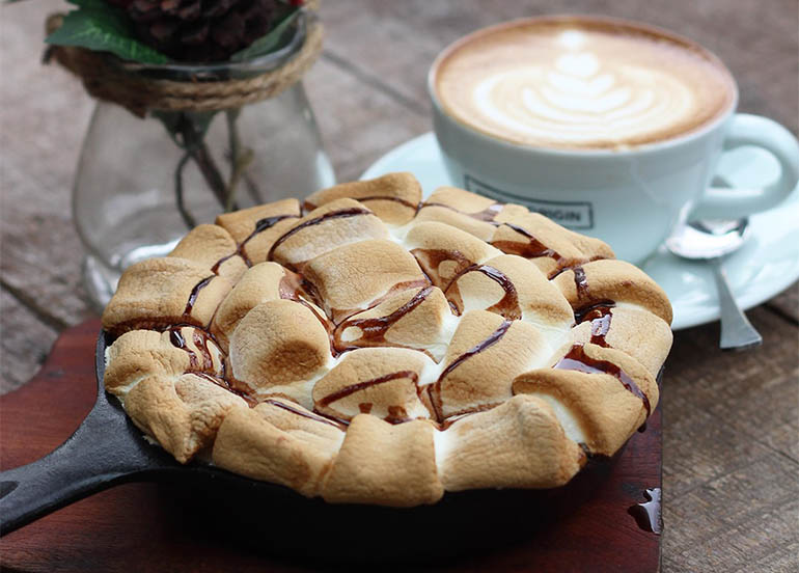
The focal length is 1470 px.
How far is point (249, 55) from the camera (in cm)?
47.7
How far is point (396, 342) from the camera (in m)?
0.391
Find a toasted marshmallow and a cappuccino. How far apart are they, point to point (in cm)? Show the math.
Toasted marshmallow: at (508, 448), depth ≈ 36.3 cm
Cappuccino: at (580, 83), depth ≈ 52.7 cm
Offset across the image ≈ 11.9 cm
Depth offset = 52.7 − 36.3 = 16.4 cm
Distance = √(offset across the image² + depth offset²) = √(11.9² + 16.4²) = 20.3 cm
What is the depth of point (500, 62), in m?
0.544
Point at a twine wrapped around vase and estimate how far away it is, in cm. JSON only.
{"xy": [180, 90], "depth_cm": 46.8}
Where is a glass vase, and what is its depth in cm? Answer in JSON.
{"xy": [189, 165], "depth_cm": 51.3}
